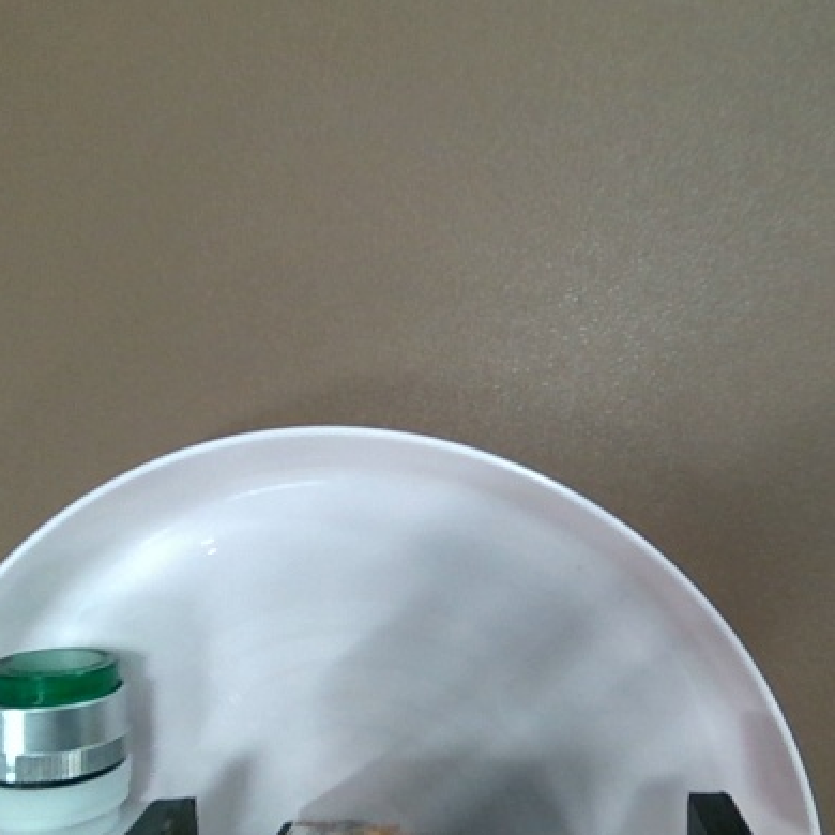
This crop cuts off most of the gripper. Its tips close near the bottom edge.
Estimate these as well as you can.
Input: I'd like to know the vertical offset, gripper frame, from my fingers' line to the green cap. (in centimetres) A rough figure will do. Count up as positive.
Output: +3
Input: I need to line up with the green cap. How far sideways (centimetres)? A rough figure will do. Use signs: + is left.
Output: +7
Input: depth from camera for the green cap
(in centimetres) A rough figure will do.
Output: 16
